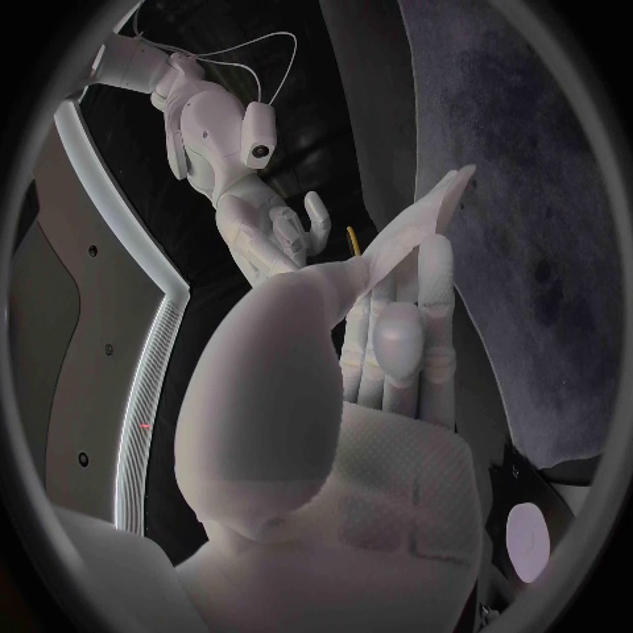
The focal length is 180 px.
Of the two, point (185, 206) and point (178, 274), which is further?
point (178, 274)

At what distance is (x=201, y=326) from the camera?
3.624ft

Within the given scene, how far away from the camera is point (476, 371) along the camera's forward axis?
17.2 centimetres

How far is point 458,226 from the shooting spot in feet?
0.517

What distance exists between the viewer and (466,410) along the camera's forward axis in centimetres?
20.3

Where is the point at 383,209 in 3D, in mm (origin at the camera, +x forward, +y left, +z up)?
(418, -168, 228)

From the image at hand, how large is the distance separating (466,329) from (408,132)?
237 millimetres

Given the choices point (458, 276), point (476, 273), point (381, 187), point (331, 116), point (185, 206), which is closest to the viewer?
point (476, 273)

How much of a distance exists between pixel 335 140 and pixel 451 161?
890mm

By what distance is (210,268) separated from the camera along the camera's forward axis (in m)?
1.283

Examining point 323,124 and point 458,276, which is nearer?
point 458,276

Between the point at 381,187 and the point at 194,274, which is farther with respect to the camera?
the point at 194,274

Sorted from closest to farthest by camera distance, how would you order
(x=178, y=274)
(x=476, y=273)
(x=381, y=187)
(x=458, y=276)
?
(x=476, y=273), (x=458, y=276), (x=381, y=187), (x=178, y=274)

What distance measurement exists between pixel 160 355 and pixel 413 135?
1673 mm

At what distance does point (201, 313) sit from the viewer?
1.174m

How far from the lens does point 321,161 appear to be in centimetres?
85.6

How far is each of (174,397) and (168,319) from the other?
544 mm

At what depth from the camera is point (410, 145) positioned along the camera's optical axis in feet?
0.642

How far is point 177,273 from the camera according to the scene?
1.259 metres

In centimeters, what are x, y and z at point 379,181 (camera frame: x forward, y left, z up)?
(38.2, -15.0, 27.3)

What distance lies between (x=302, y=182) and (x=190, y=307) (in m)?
1.189

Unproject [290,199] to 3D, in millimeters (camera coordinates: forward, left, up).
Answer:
(1017, 175, 590)

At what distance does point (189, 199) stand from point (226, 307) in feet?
2.082
